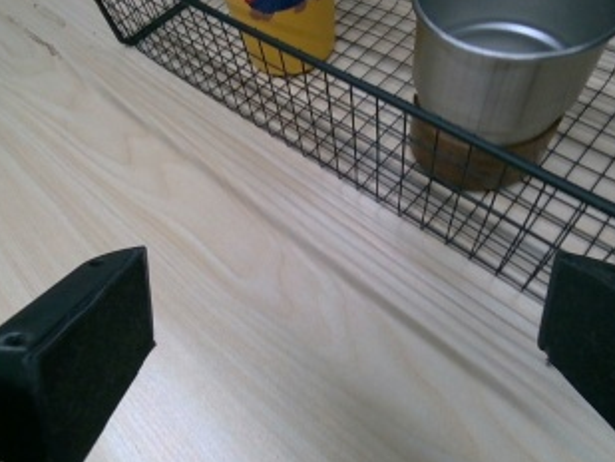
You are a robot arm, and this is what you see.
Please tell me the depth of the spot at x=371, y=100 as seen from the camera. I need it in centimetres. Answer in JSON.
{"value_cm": 26.2}
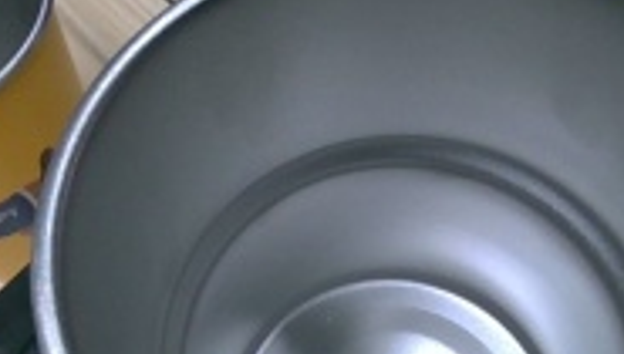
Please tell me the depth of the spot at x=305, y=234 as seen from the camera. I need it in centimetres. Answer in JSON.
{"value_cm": 10.0}
